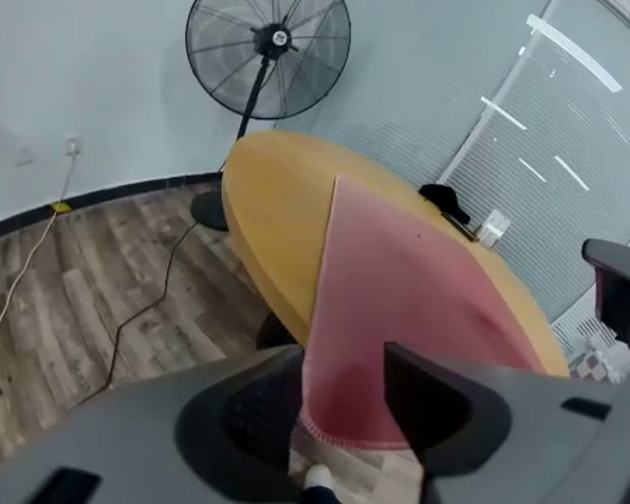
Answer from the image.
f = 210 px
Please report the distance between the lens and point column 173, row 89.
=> 28.9 inches.
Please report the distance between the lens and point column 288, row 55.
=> 28.6 inches.
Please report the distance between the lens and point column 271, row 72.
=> 30.2 inches.
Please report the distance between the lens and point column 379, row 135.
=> 35.5 inches.
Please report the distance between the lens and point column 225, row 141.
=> 45.9 inches.
